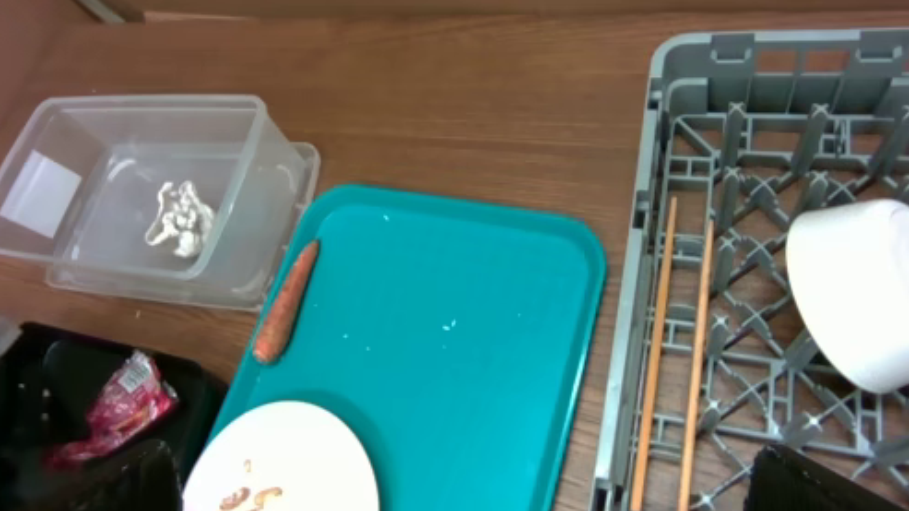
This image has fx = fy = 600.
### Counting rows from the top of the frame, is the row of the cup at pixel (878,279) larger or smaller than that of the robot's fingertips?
smaller

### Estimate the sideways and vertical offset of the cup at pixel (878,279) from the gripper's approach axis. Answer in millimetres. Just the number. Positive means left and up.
-228, -76

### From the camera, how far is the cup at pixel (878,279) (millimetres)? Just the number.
326

